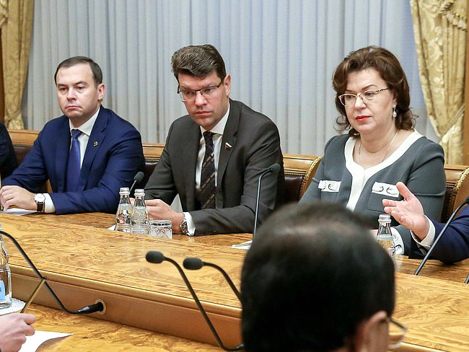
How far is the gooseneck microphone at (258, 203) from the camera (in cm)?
333.2
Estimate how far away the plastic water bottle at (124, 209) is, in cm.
325.8
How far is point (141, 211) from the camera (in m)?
3.217
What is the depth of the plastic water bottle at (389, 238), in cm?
253.7
